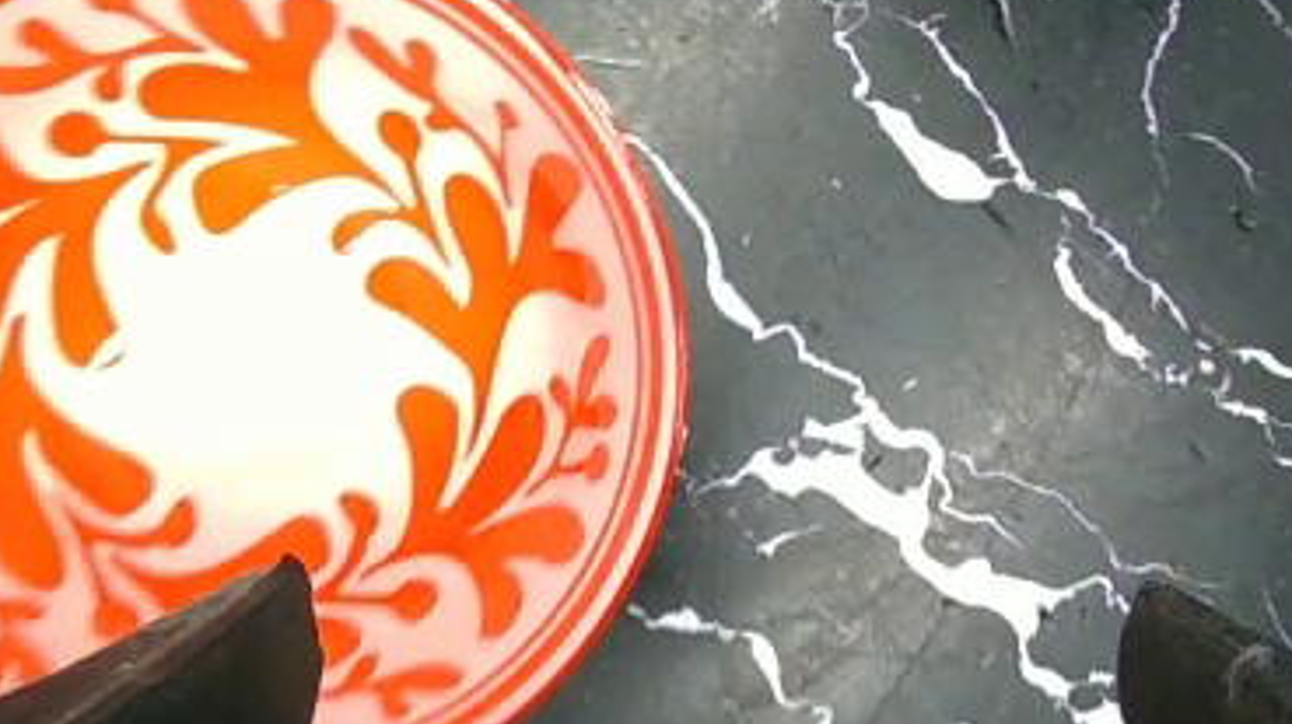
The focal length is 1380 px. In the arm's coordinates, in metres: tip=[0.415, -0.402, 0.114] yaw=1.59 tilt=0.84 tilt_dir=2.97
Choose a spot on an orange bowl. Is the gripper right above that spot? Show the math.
Orange bowl: pixel (187, 246)
Where the gripper would land: (667, 567)
Gap right in the picture ≈ -0.065 m
Gap up in the picture ≈ 0.044 m
Picture right, in the arm's axes = (cos(yaw), sin(yaw)) = (cos(1.59), sin(1.59)) = (-0.019, 1.000)
Picture up, in the arm's axes = (-sin(yaw), cos(yaw)) = (-1.000, -0.019)
Move = gap right × picture right + gap up × picture up = -0.065 × (-0.019, 1.000) + 0.044 × (-1.000, -0.019) = (-0.043, -0.066) m
Target = tip + move = (0.415, -0.402) + (-0.043, -0.066) = (0.372, -0.468) m
Length of the move = √((-0.043)² + (-0.066)²) = 0.079 m
Lined up (within 0.02 m)? 0.079 ≥ 0.02, so no
